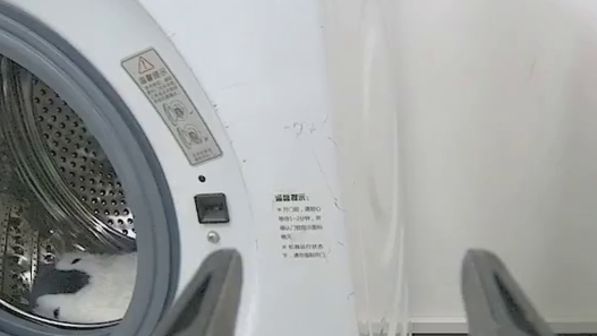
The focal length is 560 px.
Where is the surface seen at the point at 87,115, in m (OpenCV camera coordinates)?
(-0.144, -0.035, 0.400)

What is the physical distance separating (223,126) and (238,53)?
0.046 metres

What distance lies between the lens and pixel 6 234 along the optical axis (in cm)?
65.5

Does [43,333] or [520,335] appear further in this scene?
[43,333]

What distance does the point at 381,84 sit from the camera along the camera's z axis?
629 mm

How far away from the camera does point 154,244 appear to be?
0.425 m

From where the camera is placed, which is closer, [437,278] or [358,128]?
[358,128]

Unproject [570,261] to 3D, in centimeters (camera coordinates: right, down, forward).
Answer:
(43.8, 14.9, 85.8)

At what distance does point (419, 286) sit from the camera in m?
0.944

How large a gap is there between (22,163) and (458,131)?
58.8 centimetres

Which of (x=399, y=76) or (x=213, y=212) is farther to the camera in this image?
(x=399, y=76)

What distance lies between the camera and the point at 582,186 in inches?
32.27

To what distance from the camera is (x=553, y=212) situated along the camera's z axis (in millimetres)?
843

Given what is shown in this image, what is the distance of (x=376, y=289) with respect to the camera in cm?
49.0

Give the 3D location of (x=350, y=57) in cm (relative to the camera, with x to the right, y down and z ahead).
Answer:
(3.8, -7.9, 41.2)

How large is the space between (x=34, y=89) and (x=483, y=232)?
2.167ft

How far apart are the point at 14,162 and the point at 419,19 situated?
558 mm

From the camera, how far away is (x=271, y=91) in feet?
1.145

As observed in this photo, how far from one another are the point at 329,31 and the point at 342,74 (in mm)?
44

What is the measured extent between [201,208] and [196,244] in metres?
0.031

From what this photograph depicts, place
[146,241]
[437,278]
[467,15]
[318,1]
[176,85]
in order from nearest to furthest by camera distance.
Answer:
[318,1] → [176,85] → [146,241] → [467,15] → [437,278]

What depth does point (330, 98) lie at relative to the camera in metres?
0.343

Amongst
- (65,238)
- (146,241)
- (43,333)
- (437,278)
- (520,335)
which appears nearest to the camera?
(520,335)
